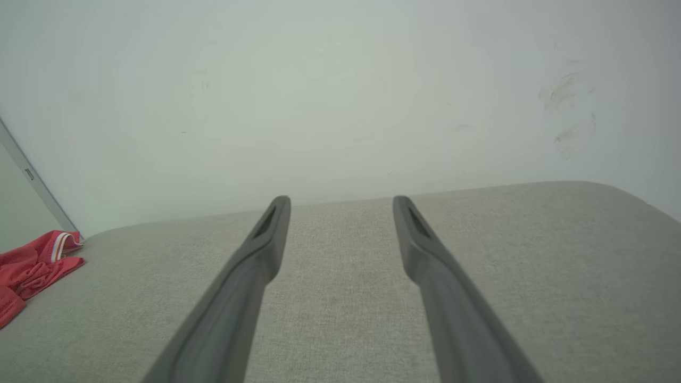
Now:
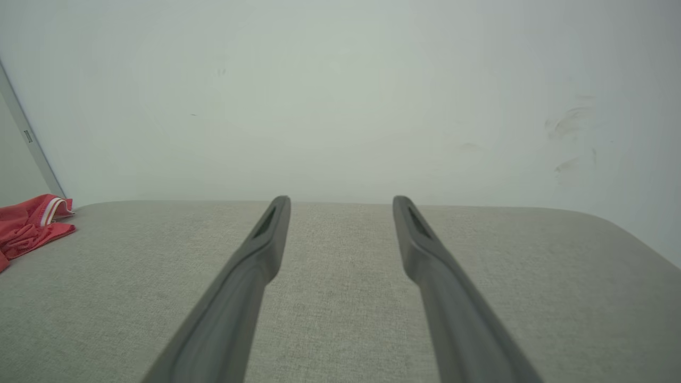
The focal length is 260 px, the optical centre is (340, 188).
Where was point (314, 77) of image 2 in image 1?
[297, 79]
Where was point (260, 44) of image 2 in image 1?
[238, 53]
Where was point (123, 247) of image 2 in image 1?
[130, 275]
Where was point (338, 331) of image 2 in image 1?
[343, 337]
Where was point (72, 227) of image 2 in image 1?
[81, 260]
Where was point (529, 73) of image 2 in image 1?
[516, 44]
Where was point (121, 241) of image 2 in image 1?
[128, 269]
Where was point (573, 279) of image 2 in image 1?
[579, 256]
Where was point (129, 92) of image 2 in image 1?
[119, 119]
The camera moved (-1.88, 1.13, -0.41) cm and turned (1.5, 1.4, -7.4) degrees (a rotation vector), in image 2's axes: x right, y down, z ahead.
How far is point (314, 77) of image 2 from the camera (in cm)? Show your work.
In image 1: (297, 79)
Lens distortion: small
With the camera's turn undone = (297, 79) rotated by (-1.5, -1.4, 7.4) degrees = (305, 82)
Shift in x = 305 - 314 = -9 px, too small to triangulate
Depth ≈ 55.9 cm
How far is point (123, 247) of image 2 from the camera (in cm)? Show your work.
In image 1: (130, 275)
Lens distortion: too large to triangulate
Depth ≈ 37.7 cm
